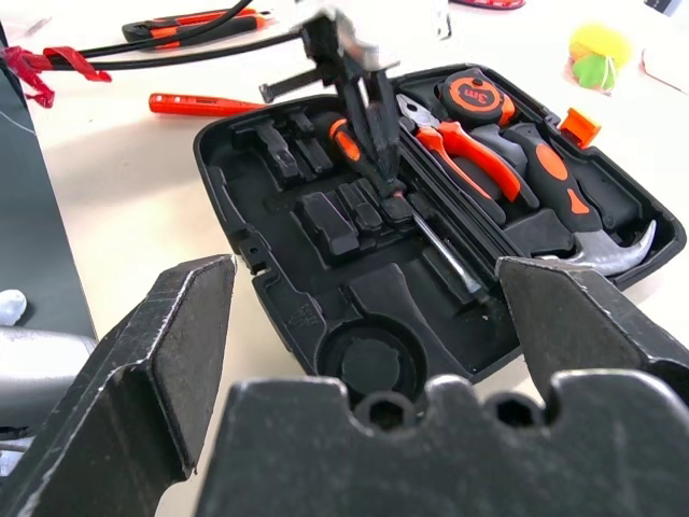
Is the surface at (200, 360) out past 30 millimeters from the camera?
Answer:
Yep.
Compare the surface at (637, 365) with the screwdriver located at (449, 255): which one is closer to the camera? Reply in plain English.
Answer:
The surface at (637, 365), I think.
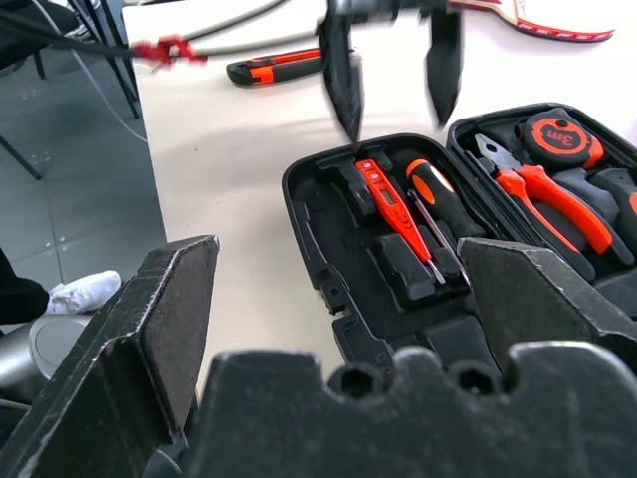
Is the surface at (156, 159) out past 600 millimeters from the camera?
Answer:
Nope.
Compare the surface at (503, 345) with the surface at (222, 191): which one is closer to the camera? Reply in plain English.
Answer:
The surface at (503, 345), I think.
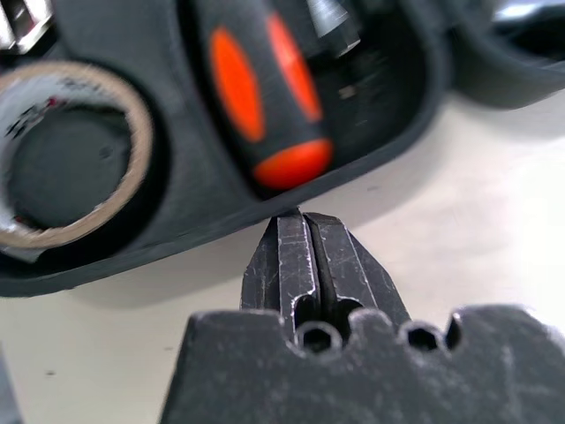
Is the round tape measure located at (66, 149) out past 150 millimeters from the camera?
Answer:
Nope.
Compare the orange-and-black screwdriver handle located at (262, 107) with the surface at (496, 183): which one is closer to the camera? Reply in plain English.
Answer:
The orange-and-black screwdriver handle located at (262, 107), I think.
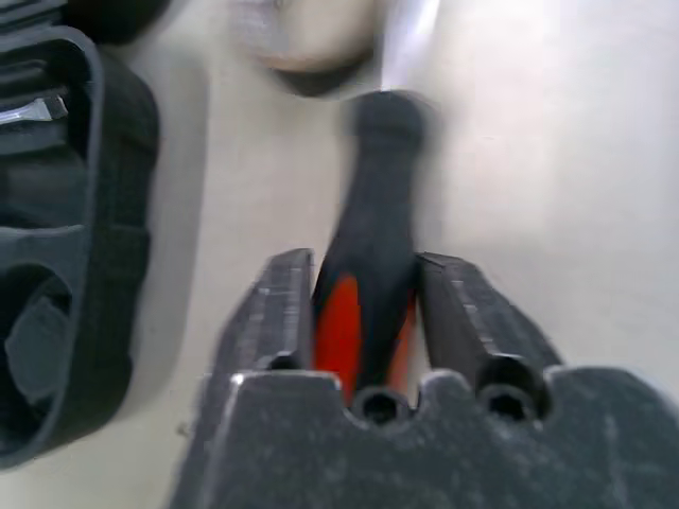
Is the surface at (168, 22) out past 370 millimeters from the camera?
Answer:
Nope.
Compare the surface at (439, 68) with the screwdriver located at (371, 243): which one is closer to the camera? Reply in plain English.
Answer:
The screwdriver located at (371, 243), I think.
